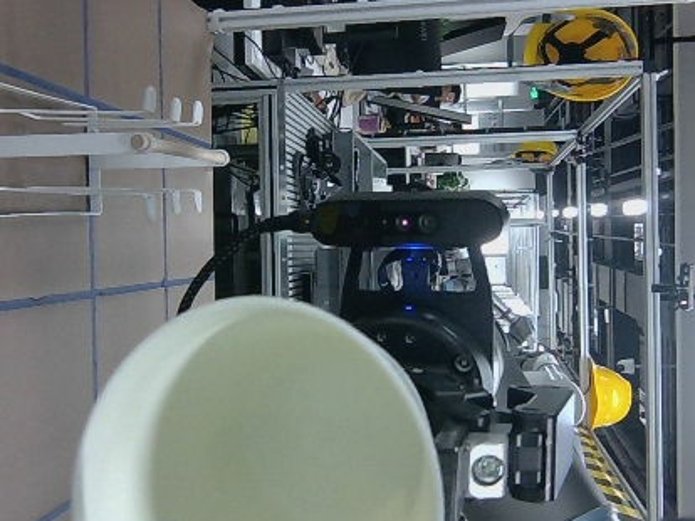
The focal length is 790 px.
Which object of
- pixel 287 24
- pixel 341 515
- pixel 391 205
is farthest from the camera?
pixel 287 24

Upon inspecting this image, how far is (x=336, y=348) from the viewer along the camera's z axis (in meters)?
0.24

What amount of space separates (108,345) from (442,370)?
2.538 ft

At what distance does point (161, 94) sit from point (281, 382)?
1.02 m

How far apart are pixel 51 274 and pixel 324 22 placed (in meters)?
0.82

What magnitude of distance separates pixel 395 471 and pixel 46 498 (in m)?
0.73

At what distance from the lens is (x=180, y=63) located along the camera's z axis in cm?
126.6

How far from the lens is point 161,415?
0.23m

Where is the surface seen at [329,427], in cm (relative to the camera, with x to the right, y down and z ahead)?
(-0.6, 5.3, 24.9)

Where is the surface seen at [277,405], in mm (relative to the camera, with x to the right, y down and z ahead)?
(-22, 46, 251)

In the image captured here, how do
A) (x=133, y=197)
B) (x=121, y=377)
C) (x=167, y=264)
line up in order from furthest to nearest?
(x=167, y=264), (x=133, y=197), (x=121, y=377)

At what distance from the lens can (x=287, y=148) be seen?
199.9 centimetres

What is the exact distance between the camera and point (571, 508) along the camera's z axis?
40.8 centimetres

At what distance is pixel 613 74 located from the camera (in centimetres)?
198.3

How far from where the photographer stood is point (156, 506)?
0.23m

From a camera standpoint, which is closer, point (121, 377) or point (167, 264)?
point (121, 377)

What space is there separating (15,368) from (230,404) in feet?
2.10

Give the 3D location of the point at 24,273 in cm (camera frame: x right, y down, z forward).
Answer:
(-33.6, 1.3, 82.4)

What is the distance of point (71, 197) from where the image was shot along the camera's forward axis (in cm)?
92.0

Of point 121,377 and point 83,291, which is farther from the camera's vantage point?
point 83,291

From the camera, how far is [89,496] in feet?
0.68

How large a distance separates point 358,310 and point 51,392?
2.089 feet
